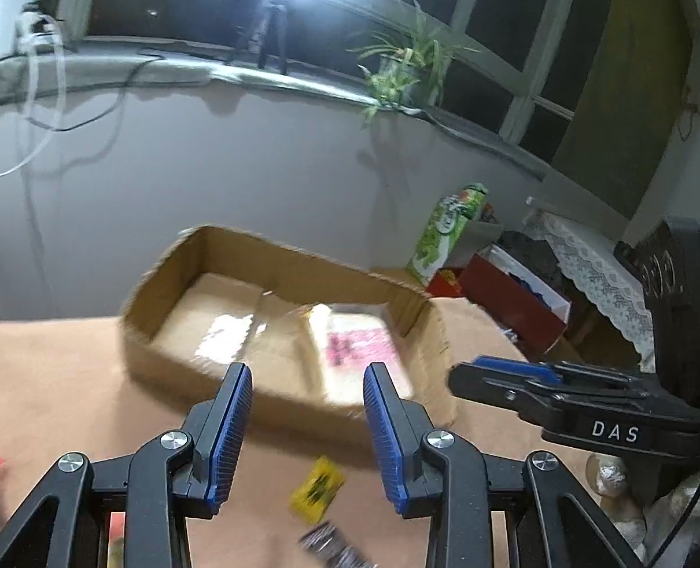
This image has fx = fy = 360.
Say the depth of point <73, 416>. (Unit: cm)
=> 19.0 cm.
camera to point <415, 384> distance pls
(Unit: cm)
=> 33.2 cm.
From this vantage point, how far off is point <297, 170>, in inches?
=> 27.9 in.
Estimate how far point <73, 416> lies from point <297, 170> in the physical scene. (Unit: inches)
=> 24.6 in.
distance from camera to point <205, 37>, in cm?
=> 101.4 cm.
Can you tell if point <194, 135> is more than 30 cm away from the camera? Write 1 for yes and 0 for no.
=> 1
